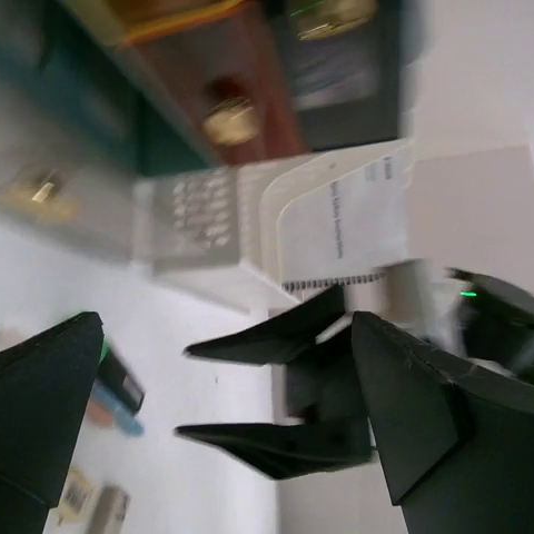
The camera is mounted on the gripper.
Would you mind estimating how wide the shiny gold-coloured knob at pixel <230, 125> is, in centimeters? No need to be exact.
4 centimeters

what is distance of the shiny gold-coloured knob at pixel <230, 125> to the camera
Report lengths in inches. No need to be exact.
11 inches

